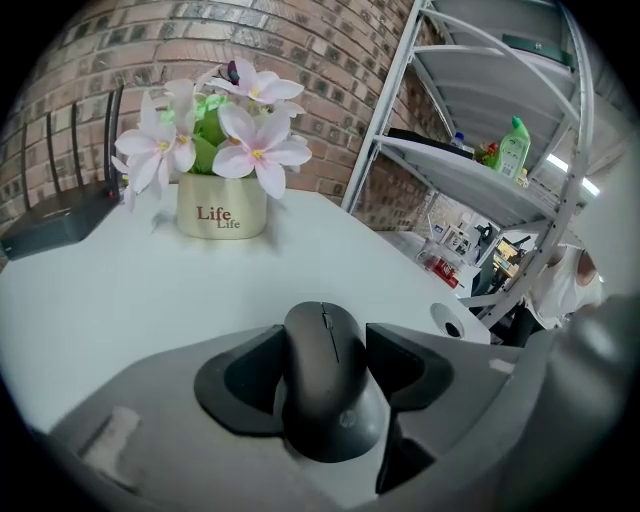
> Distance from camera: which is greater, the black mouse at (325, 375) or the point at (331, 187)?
the point at (331, 187)
